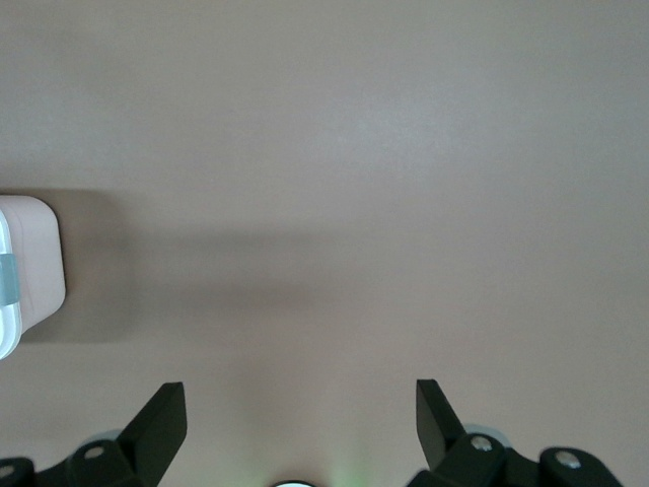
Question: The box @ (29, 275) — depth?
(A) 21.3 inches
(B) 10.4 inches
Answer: (A)

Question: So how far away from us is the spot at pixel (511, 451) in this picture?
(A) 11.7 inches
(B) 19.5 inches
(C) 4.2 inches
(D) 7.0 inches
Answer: (C)

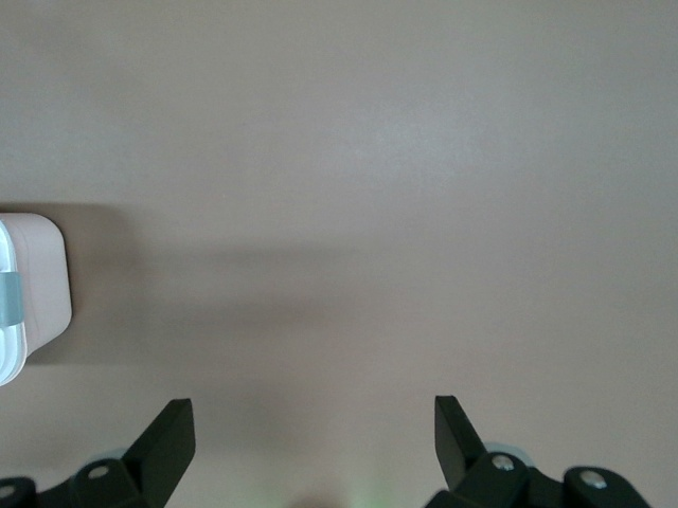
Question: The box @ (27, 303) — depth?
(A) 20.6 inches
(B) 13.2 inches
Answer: (A)

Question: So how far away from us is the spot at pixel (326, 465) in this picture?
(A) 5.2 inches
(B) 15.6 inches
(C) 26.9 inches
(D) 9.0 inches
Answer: (C)

